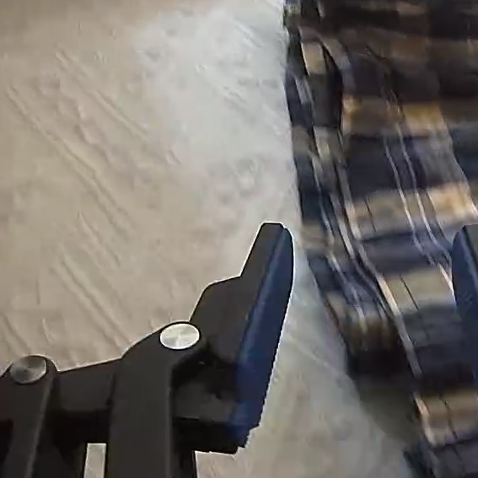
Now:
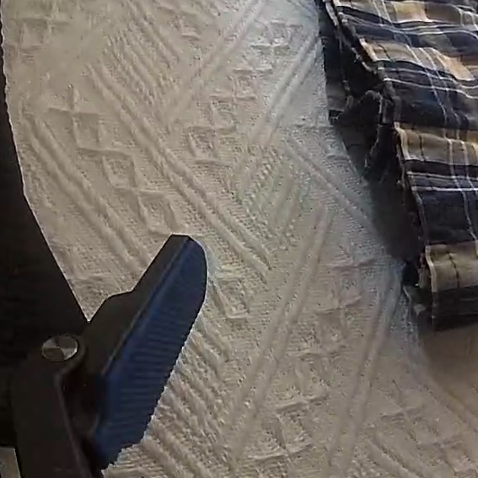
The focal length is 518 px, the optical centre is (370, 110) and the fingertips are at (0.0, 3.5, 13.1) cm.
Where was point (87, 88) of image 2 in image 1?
[51, 280]
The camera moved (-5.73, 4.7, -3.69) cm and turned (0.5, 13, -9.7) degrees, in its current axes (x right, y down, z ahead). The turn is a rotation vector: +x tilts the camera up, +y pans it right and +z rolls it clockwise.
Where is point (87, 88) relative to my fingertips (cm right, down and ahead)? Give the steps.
Same point in image 1: (51, 280)
Lens distortion: too large to triangulate
Depth ≈ 15.8 cm
Right of the camera ≈ -9.7 cm
Down from the camera ≈ -0.8 cm
From the fingertips = (right, down, depth) - fingertips = (-9.7, -0.8, 15.8) - (0.0, 3.5, 13.1) = (-9.7, -4.3, 2.7) cm
Would the fingertips close on that exact spot? no
